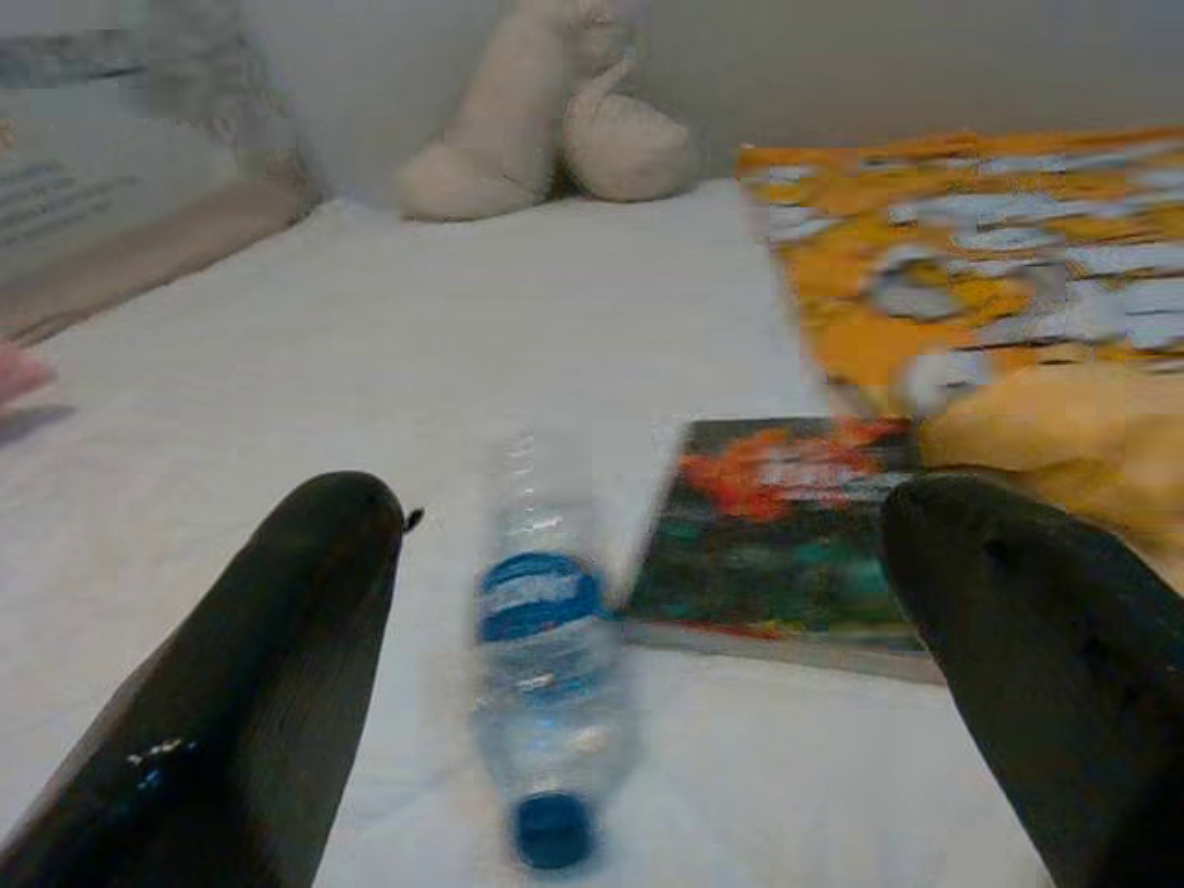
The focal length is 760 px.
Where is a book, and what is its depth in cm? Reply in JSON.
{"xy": [763, 555], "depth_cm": 36.1}
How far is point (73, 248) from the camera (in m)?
0.935
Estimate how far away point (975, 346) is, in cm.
52.0
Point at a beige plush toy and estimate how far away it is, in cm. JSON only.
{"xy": [541, 102], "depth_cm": 111.0}
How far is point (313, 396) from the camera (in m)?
0.617
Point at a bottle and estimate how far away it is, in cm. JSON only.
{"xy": [548, 716], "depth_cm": 28.7}
